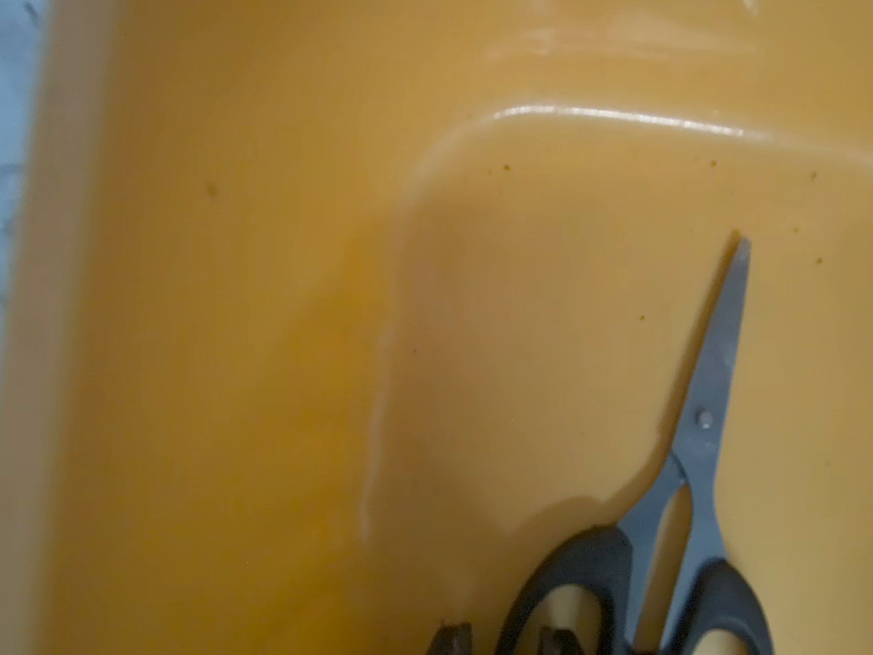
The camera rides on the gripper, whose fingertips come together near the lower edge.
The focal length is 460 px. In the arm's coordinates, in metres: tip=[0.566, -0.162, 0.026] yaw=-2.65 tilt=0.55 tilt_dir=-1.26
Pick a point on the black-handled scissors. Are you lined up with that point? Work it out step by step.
Black-handled scissors: at (703, 427)
Spot straight below the gripper: (501, 646)
Error right in the image ≈ 0.044 m
Error up in the image ≈ 0.042 m
Image right, in the arm's axes = (cos(yaw), sin(yaw)) = (cos(-2.65), sin(-2.65)) = (-0.882, -0.472)
Image up, in the arm's axes = (-sin(yaw), cos(yaw)) = (0.472, -0.882)
Move = error right × image right + error up × image up = 0.044 × (-0.882, -0.472) + 0.042 × (0.472, -0.882) = (-0.019, -0.058) m
New position = tip + move = (0.566, -0.162) + (-0.019, -0.058) = (0.547, -0.220) m
Distance to move = √((-0.019)² + (-0.058)²) = 0.061 m
Lined up (within 0.02 m)? 0.061 ≥ 0.02, so no
